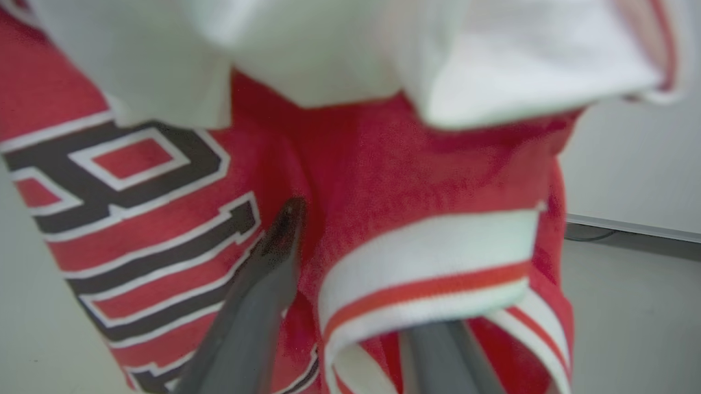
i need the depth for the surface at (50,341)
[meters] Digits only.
0.539

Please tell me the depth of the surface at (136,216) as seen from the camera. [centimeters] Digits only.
7.2

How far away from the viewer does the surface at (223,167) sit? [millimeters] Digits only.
82

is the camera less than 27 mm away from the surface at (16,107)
no

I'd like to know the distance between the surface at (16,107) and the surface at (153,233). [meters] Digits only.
0.035

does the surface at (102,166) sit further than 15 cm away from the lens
no

